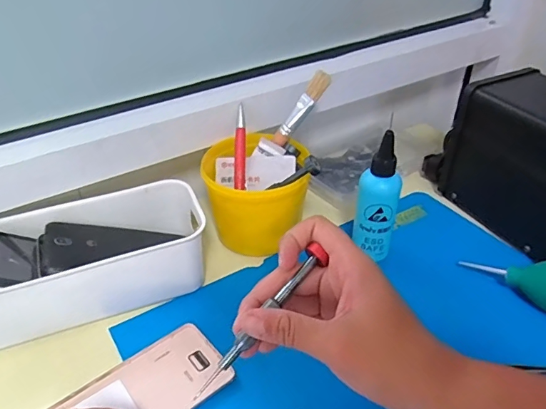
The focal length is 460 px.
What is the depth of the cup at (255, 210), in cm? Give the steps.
Opposite edges: (255, 132), (255, 257)
True size across the view ~ 12.9 cm
Size in pixels = 257 - 132 = 125 px
Depth = focal length * true size / size in pixels = 460 * 12.9 / 125 = 47.5 cm
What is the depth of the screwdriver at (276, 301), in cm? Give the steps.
Opposite edges: (316, 242), (196, 399)
True size across the view ~ 12.8 cm
Size in pixels = sqrt((316 - 196)**2 + (399 - 242)**2) = 198 px
Depth = focal length * true size / size in pixels = 460 * 12.8 / 198 = 29.7 cm
